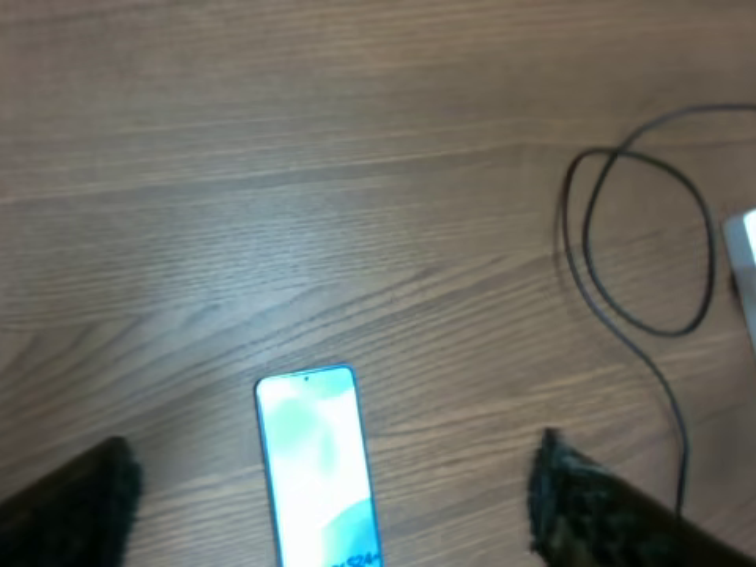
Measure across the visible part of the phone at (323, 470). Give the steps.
Real span: about 7.4 cm
Edge pixels: (268, 479), (367, 464)
Span in the image = sqrt((367 - 268)^2 + (479 - 464)^2) = 100 px
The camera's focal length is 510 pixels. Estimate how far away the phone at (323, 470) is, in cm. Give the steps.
Distance from the camera = focal length * real span / span in the image = 510 * 7.4 / 100 = 37.7 cm
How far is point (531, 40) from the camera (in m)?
0.499
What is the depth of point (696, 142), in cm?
55.4
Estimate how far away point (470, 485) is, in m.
0.421
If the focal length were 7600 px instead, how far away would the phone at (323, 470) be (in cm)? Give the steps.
Distance from the camera = focal length * real span / span in the image = 7600 * 7.4 / 100 = 562.4 cm
